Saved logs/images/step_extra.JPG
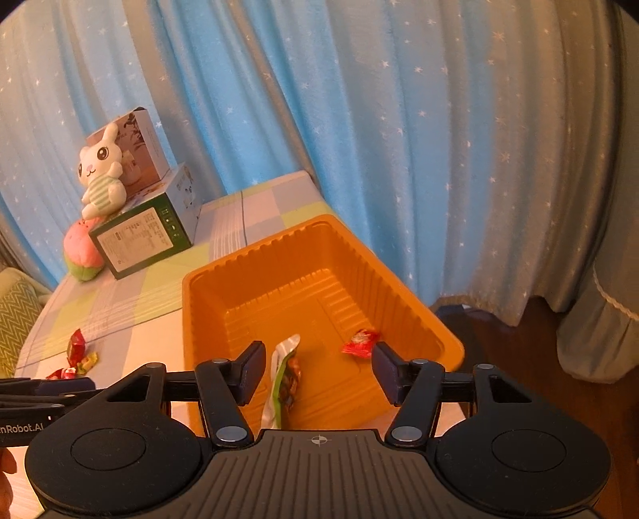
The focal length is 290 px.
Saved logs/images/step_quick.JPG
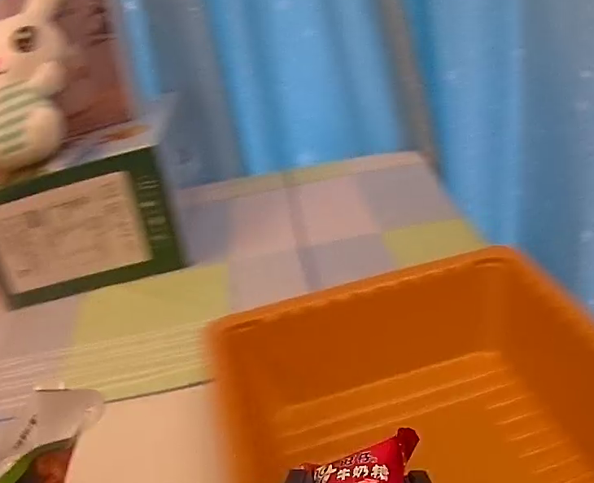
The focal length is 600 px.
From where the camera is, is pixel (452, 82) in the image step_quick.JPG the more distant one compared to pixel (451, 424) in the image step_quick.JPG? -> yes
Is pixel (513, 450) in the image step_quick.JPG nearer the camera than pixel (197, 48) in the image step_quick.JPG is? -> yes
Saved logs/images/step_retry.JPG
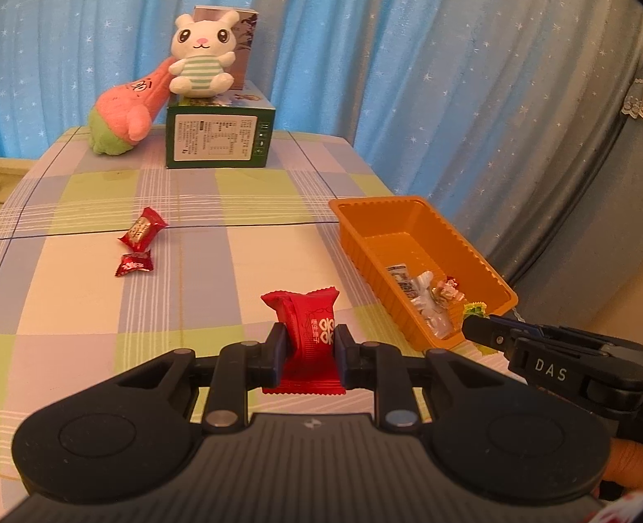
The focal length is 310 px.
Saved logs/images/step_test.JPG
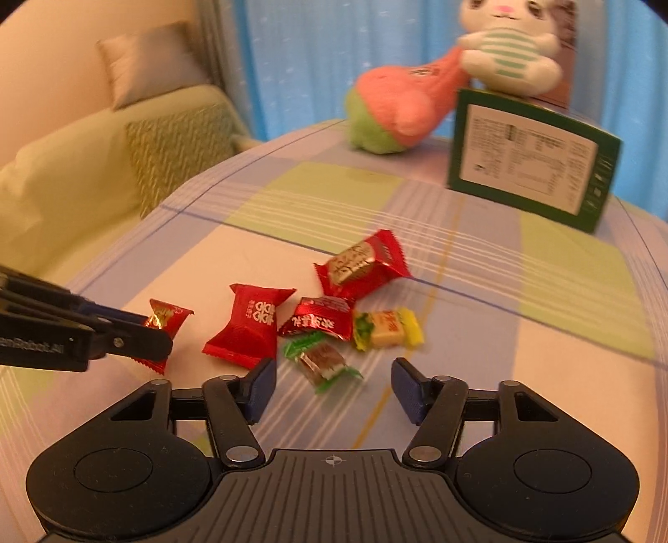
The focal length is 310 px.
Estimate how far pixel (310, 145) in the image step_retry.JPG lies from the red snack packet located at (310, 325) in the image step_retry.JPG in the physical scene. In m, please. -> 0.684 m
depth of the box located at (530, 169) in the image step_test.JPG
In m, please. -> 0.280 m
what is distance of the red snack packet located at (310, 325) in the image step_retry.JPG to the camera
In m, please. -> 0.151 m
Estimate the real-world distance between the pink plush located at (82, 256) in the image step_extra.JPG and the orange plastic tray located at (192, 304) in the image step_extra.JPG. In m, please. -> 0.446 m
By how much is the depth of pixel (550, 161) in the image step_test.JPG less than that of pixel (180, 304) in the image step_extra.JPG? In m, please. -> 0.171 m
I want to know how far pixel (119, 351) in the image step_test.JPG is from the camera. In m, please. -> 0.125 m
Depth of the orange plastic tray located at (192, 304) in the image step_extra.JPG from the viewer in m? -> 0.327 m
